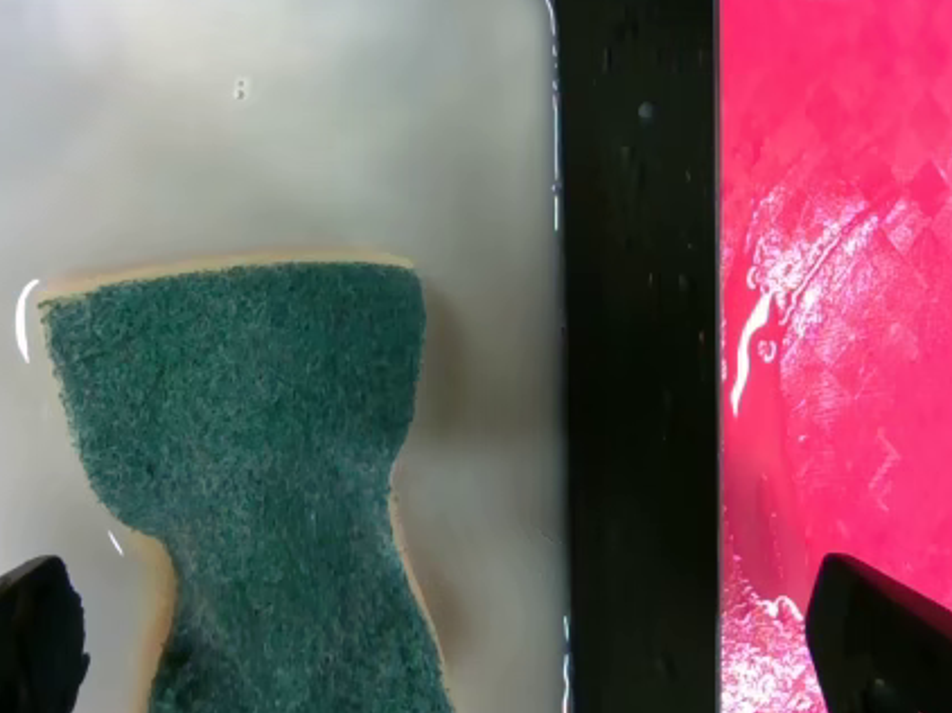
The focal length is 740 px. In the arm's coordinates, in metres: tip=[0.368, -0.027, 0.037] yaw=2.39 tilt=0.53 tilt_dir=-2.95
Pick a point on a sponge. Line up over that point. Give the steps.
Sponge: pixel (265, 472)
Where the gripper would land: (360, 507)
Offset right in the picture ≈ -0.019 m
Offset up in the picture ≈ 0.013 m
Picture right, in the arm's axes = (cos(yaw), sin(yaw)) = (cos(2.39), sin(2.39)) = (-0.731, 0.683)
Picture up, in the arm's axes = (-sin(yaw), cos(yaw)) = (-0.683, -0.731)
Move = offset right * picture right + offset up * picture up = -0.019 * (-0.731, 0.683) + 0.013 * (-0.683, -0.731) = (0.005, -0.022) m
Goal = tip + move = (0.368, -0.027) + (0.005, -0.022) = (0.373, -0.049) m
Length of the move = sqrt(0.005^2 + (-0.022)^2) = 0.023 m
Lined up already (within 0.02 m)? 0.023 >= 0.02, so no
